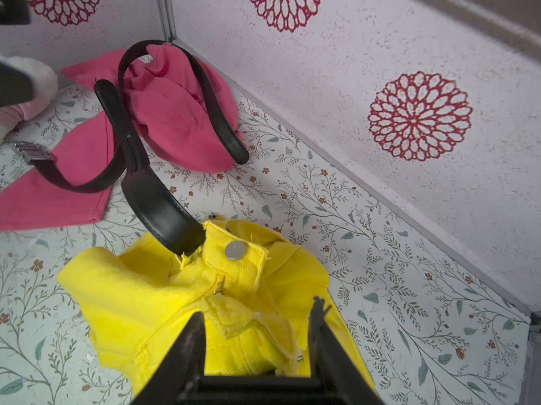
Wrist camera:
- What's the distance from my viewpoint to the pink garment near x=178, y=122, in mm?
= 468
- Length of the straight line joining the pink garment near x=178, y=122 and the surface at x=157, y=163, in mm?
= 101
- how far apart the surface at x=352, y=180 and the surface at x=143, y=376
I need it in mm.
= 540
- Distance of the surface at x=500, y=191 from the lens, in mm?
= 447
